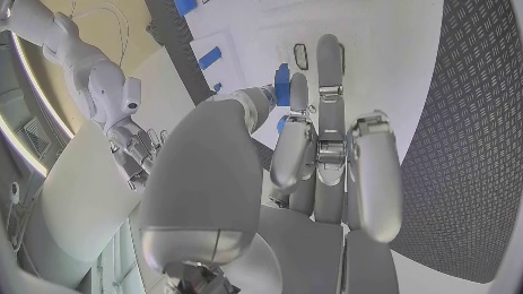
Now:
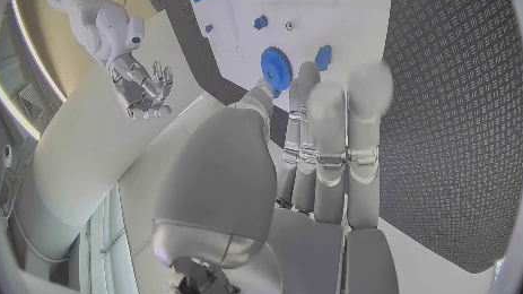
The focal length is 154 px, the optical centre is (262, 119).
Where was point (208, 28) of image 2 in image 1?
[216, 87]
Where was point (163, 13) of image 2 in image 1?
[165, 50]
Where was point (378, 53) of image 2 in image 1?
[406, 141]
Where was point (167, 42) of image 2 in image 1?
[171, 78]
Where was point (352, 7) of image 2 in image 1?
[384, 100]
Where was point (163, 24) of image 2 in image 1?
[166, 60]
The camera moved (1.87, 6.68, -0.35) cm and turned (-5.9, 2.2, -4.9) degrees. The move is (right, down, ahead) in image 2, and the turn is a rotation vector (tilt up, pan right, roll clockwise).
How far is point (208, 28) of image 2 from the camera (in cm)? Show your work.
Same point in image 1: (216, 87)
Lens distortion: too large to triangulate
Depth by eye: about 28.9 cm
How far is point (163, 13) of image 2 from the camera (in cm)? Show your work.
Same point in image 1: (165, 50)
Lens distortion: too large to triangulate
Depth by eye: about 115.2 cm
